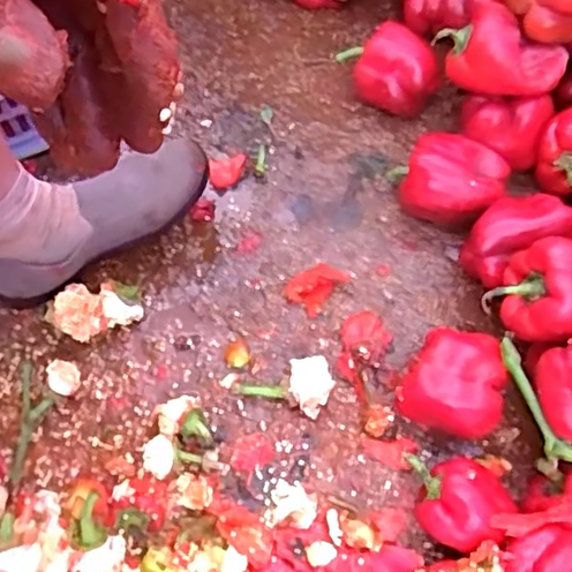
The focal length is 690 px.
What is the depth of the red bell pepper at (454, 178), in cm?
65.3
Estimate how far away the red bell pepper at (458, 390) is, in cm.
57.1
